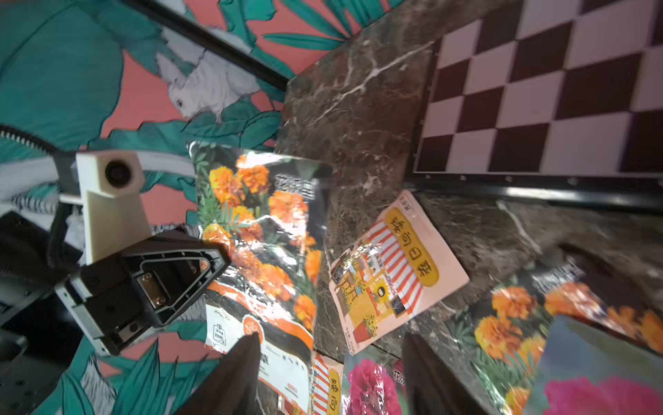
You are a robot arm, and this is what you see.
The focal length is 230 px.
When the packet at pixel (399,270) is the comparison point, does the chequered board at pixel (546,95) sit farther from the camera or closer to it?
closer
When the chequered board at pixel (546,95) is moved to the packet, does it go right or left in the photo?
left
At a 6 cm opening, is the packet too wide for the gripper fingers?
yes
